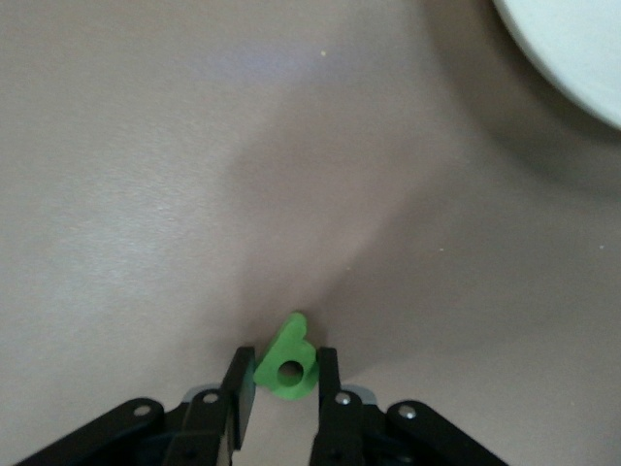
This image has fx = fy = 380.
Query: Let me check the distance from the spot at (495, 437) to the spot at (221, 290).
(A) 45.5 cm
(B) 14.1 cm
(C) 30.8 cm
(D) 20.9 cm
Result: (B)
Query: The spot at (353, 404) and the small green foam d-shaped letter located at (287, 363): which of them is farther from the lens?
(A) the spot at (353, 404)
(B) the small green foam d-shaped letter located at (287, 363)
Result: (B)
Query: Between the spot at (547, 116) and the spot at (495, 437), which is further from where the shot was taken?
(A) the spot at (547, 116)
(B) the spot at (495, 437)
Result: (B)
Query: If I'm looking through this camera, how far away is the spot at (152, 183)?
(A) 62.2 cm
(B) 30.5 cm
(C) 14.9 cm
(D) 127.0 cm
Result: (C)
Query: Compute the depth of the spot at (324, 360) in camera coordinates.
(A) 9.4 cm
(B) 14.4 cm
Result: (B)
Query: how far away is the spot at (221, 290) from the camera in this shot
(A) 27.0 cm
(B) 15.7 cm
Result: (B)
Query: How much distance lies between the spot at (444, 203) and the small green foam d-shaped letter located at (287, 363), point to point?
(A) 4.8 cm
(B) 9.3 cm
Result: (B)
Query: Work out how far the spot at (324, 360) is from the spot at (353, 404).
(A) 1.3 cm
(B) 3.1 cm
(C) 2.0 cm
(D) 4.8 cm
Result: (B)
